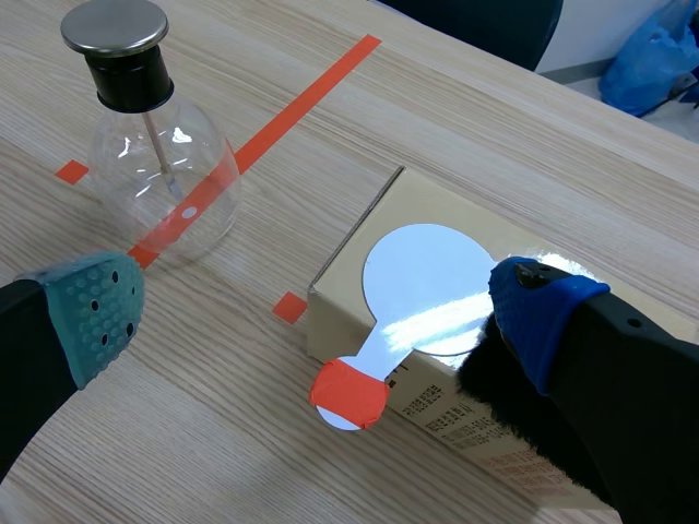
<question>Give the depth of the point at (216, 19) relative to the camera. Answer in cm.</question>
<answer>47.8 centimeters</answer>
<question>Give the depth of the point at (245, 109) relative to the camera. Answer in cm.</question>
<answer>40.7 centimeters</answer>
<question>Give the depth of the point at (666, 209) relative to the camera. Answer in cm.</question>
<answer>38.8 centimeters</answer>
